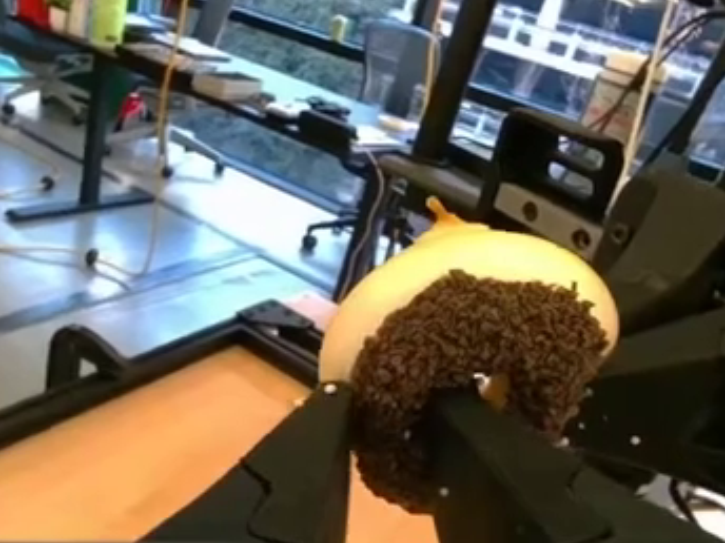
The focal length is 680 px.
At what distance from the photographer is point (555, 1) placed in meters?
3.169

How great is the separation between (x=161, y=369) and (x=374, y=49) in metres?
3.058

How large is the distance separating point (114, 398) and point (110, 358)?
3.4cm

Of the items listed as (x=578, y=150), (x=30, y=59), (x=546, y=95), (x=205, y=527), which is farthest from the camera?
(x=30, y=59)

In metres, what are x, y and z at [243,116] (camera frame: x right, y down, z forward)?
(-0.360, -0.463, 2.048)

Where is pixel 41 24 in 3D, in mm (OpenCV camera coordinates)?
(-1175, -903, 2453)

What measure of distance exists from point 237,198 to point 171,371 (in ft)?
10.968

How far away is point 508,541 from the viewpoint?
69 mm

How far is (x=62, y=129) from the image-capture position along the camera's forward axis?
4037 millimetres

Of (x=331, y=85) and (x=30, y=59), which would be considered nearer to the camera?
(x=331, y=85)

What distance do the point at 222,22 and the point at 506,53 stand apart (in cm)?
153.9

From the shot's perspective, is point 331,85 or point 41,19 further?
point 331,85

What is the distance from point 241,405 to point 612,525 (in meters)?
0.564

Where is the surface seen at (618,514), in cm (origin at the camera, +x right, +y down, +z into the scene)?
(2.4, 2.3, 6.4)

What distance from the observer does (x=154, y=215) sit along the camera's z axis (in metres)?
3.367

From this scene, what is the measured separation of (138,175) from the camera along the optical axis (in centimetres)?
371.1

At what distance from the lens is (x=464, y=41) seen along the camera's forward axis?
37.43 inches

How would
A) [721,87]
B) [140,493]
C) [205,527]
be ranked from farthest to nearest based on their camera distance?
1. [721,87]
2. [140,493]
3. [205,527]

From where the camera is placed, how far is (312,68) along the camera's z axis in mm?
3765

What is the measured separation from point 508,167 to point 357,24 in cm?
363.0

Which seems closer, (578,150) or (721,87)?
(578,150)

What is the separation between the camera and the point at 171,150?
13.487ft

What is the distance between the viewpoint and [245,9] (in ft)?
12.763
